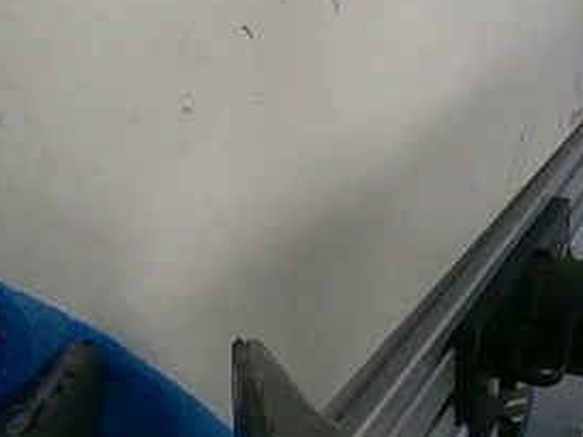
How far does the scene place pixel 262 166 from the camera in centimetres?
22.3

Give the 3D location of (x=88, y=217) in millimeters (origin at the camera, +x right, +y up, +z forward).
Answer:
(-41, 0, 164)

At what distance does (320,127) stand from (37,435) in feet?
0.551

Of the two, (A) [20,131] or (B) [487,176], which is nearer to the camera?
(A) [20,131]

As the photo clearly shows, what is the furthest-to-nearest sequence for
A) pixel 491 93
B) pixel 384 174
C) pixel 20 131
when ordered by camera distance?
pixel 491 93 > pixel 384 174 > pixel 20 131

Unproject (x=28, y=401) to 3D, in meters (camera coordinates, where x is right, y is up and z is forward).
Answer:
(-0.035, -0.024, 0.108)

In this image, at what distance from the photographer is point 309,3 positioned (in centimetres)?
23.5

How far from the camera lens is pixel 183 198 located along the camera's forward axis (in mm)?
192

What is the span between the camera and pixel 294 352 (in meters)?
0.253

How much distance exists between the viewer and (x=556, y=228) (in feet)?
1.662

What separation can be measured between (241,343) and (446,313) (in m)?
0.246

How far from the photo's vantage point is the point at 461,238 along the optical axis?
39.5 centimetres

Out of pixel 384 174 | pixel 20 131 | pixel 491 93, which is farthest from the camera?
pixel 491 93

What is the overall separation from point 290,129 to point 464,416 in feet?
0.732

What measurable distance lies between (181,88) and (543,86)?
35.9 centimetres

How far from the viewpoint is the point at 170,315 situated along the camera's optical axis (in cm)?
19.3

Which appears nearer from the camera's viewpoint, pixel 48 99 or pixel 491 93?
pixel 48 99

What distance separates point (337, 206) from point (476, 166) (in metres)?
0.154

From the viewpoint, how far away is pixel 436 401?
37.5cm

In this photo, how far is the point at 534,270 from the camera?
453 millimetres

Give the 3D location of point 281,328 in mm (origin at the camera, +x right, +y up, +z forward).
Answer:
(-3, -32, 244)

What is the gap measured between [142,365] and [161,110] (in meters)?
0.059
